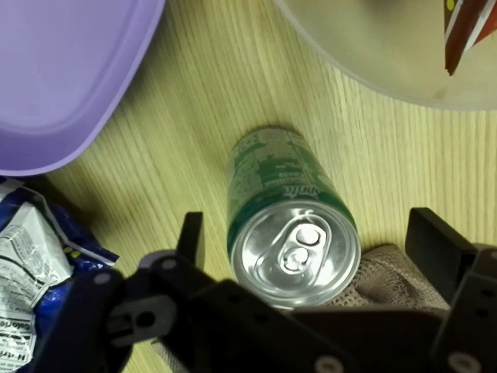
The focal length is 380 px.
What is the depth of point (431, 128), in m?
0.244
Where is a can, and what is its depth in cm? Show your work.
Pixel: (292, 234)
Endpoints: (229, 223), (347, 209)
Apparent size = sqrt((347 - 229)**2 + (223 - 209)**2) = 119 px
Physical size ~ 4.9 cm
Distance = focal length * physical size / apparent size = 380 * 4.9 / 119 = 15.6 cm
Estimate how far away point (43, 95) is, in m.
0.227
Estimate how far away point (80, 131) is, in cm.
22.2
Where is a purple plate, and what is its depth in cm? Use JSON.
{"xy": [18, 66], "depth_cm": 22.0}
